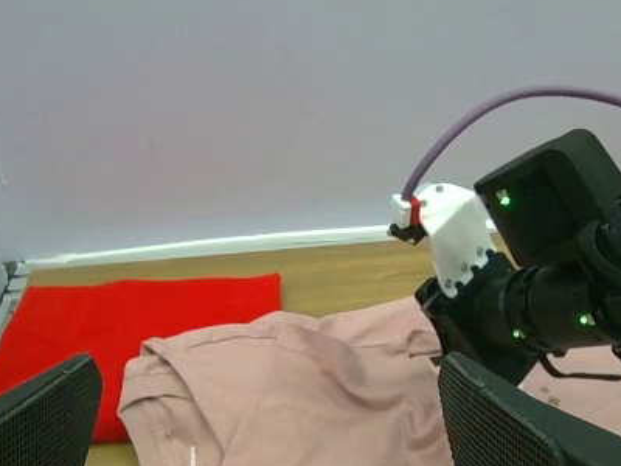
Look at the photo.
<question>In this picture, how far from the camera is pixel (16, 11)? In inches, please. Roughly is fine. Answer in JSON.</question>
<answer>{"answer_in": 24}</answer>
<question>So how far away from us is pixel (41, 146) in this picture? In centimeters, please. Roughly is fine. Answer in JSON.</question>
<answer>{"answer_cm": 68}</answer>
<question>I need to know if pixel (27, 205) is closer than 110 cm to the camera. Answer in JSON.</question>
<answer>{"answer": true}</answer>
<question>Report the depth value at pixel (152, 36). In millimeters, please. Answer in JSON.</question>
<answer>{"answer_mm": 630}</answer>
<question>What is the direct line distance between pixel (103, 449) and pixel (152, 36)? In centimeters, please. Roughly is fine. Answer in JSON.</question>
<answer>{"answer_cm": 40}</answer>
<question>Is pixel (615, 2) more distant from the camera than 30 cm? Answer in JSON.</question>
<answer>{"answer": true}</answer>
